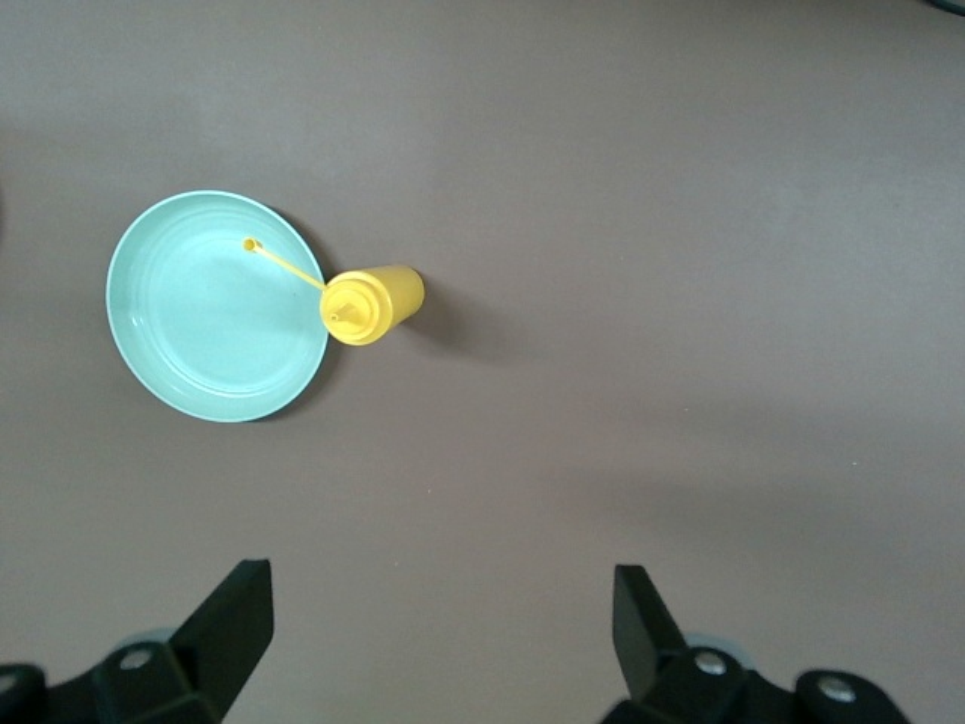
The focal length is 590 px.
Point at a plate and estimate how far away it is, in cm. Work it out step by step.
Position in the image: (219, 331)
Edge pixels: (206, 190), (225, 421)
Size in pixels = √((225 - 206)² + (421 - 190)²) = 232 px
Actual size ≈ 20.0 cm
Distance = focal length · actual size / size in pixels = 590 · 20.0 / 232 = 50.9 cm
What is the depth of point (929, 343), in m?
0.485
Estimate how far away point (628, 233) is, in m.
0.485
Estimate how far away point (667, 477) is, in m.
0.522
